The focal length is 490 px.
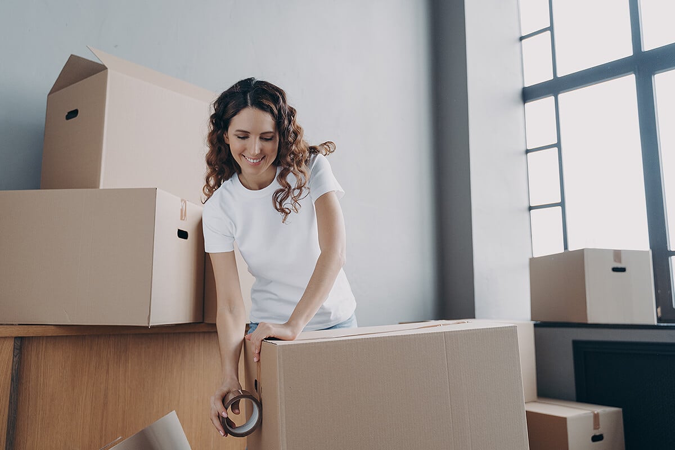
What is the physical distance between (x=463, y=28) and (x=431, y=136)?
0.57 m

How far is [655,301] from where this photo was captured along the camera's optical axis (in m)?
2.04

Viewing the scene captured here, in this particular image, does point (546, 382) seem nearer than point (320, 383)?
No

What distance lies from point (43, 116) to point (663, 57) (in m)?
2.47

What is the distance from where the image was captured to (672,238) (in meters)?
2.15

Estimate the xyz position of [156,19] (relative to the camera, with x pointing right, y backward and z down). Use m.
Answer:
(-0.59, -1.60, -0.66)

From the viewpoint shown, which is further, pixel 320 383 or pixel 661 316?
pixel 661 316

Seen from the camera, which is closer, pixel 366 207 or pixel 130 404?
pixel 130 404

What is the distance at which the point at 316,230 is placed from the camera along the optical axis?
1.15 m

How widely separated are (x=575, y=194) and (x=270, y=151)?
6.45ft

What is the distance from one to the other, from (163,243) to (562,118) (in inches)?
87.9

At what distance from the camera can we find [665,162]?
221cm

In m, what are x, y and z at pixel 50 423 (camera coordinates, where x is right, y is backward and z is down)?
(-0.58, -1.00, 0.40)

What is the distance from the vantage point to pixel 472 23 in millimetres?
2561

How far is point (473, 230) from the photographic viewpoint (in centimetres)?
239

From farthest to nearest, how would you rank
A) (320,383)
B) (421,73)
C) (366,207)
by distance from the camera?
1. (421,73)
2. (366,207)
3. (320,383)

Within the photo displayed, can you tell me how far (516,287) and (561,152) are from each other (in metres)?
0.74

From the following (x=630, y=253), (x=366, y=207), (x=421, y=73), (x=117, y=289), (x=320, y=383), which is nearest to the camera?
(x=320, y=383)

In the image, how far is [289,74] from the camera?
1954 millimetres

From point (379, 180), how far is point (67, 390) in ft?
5.09

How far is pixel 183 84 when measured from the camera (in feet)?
4.45

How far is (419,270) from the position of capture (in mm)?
2398

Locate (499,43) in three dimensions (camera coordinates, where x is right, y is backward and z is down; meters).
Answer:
(0.88, -2.68, -0.98)
